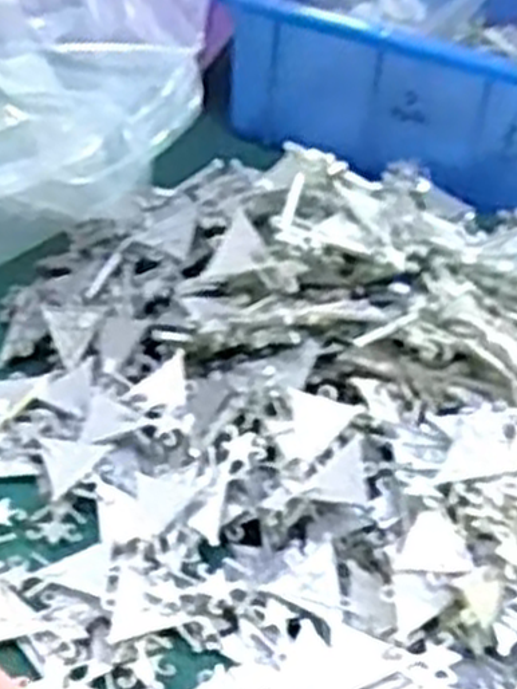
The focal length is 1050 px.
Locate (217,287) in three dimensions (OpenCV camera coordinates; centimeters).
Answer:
(-1.6, -2.2, 42.9)

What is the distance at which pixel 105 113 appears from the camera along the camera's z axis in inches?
18.45

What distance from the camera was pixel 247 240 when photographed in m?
0.42

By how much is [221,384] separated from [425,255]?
9.5 cm

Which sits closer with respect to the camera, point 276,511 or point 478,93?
point 276,511

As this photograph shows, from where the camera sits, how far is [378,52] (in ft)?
1.84

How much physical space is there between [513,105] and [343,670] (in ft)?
1.04

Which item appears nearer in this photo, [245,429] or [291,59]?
[245,429]

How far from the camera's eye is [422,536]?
34.5 cm

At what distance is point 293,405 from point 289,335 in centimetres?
2.6

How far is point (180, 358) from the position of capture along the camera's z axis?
0.43m

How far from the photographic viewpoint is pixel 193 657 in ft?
1.18

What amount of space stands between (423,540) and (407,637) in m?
0.03

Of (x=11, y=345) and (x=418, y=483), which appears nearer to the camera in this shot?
(x=418, y=483)

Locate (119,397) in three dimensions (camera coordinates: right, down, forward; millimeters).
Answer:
(-56, 22, 430)

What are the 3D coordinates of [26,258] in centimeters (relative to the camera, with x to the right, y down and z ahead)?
(-11.0, -4.0, 51.2)

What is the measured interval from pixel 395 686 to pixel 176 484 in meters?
0.12

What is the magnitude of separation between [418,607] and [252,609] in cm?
5.9

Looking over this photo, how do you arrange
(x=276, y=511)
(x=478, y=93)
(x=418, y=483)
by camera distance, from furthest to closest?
(x=478, y=93)
(x=276, y=511)
(x=418, y=483)

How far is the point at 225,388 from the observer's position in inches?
16.28

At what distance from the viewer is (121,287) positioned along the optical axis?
0.45m

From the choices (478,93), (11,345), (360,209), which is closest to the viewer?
(360,209)

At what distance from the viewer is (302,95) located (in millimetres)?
589
